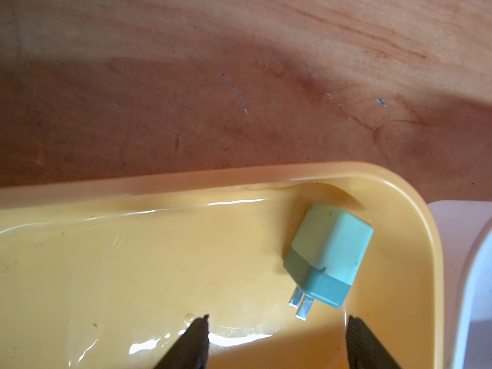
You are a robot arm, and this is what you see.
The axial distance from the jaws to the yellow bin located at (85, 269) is 1.3 in.
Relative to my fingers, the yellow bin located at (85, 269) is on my left.
